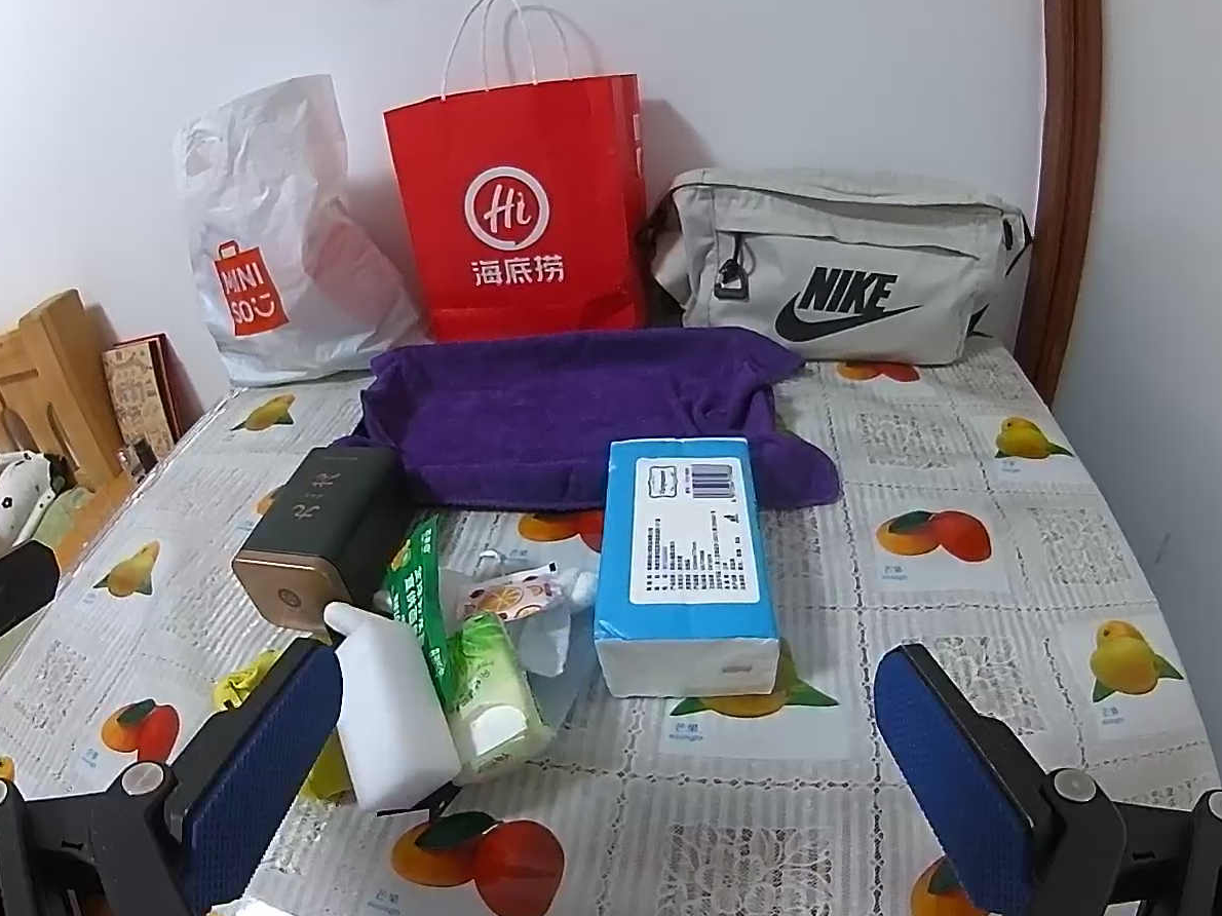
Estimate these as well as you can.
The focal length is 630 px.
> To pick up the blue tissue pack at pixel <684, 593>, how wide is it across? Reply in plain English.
The width across the blue tissue pack at pixel <684, 593> works out to 3 inches.
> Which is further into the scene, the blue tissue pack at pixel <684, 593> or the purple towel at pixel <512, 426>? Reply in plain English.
Of the blue tissue pack at pixel <684, 593> and the purple towel at pixel <512, 426>, the one farther from the camera is the purple towel.
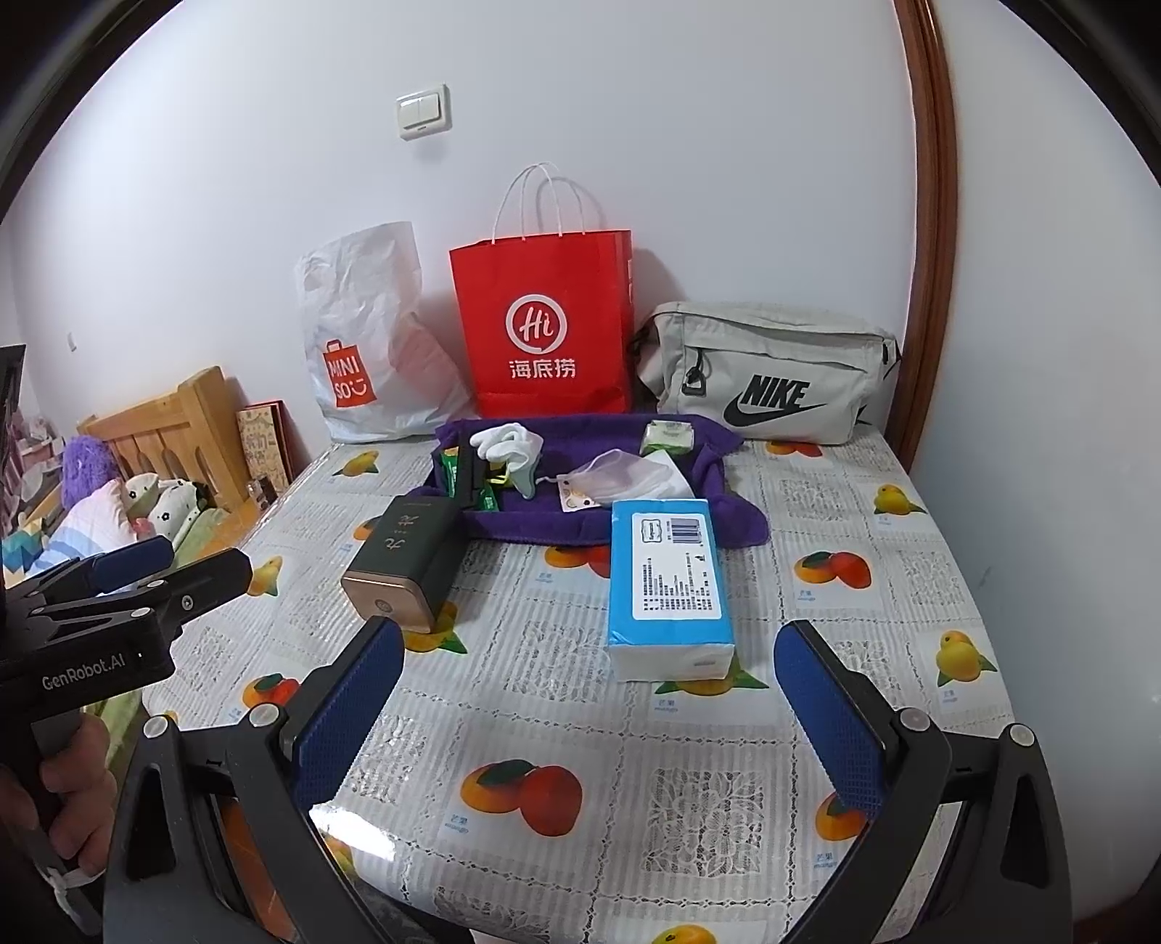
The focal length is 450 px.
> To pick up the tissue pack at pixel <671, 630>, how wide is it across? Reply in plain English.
The width across the tissue pack at pixel <671, 630> works out to 3 inches.
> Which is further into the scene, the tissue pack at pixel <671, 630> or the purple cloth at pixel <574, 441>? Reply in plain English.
Of the tissue pack at pixel <671, 630> and the purple cloth at pixel <574, 441>, the one farther from the camera is the purple cloth.
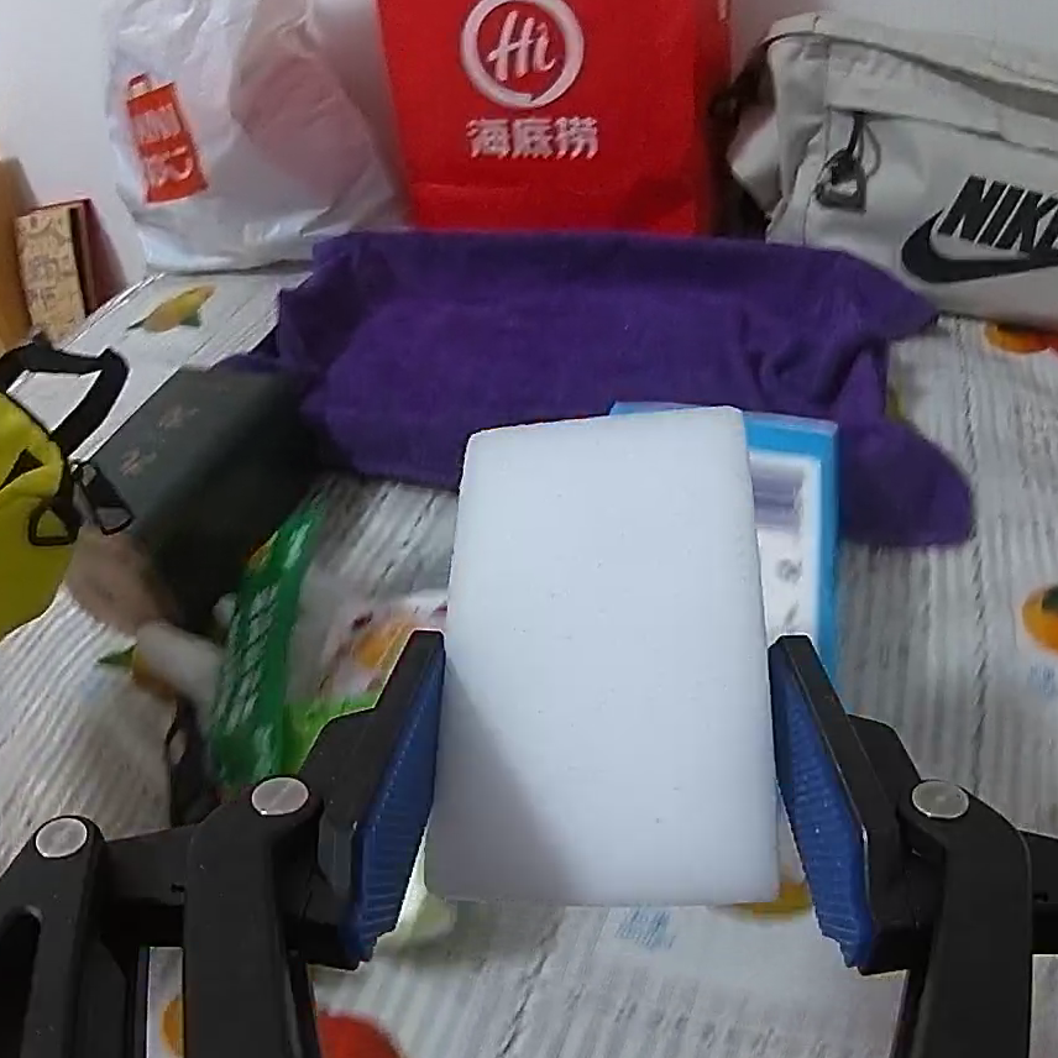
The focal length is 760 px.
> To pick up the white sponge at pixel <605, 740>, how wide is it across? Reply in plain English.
The width across the white sponge at pixel <605, 740> works out to 2 inches.
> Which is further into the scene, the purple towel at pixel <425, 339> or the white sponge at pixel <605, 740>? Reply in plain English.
Of the purple towel at pixel <425, 339> and the white sponge at pixel <605, 740>, the one farther from the camera is the purple towel.
